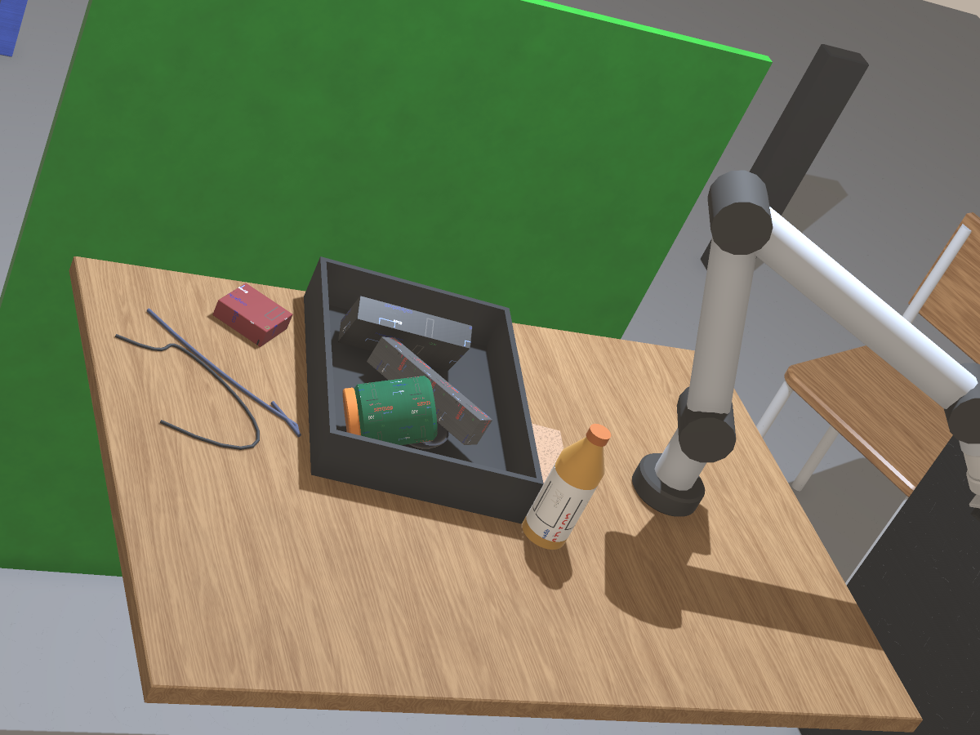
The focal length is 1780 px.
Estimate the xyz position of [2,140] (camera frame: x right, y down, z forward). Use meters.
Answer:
(-1.175, -0.546, 4.278)

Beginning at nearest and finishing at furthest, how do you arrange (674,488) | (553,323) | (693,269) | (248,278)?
(674,488), (248,278), (553,323), (693,269)

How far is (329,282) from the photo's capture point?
2604 mm

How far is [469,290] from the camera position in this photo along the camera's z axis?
3.09 m

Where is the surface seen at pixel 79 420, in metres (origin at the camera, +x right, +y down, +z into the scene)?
(-0.701, 0.090, 3.033)

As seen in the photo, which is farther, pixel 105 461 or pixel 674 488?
pixel 674 488

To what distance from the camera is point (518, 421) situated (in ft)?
8.16

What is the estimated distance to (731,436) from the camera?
2.48 metres

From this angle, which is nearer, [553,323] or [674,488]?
[674,488]

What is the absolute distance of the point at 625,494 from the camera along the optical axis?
100.53 inches

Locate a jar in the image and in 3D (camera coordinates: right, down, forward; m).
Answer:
(392,411), at (-0.128, 0.057, 2.331)

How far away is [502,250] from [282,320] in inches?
25.22

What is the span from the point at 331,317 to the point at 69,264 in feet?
1.61

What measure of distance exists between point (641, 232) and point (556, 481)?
88.5 cm

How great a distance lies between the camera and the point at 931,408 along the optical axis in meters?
4.07

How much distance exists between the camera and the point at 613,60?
9.352 feet

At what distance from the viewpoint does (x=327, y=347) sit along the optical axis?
2414 mm

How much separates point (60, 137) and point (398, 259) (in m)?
0.61
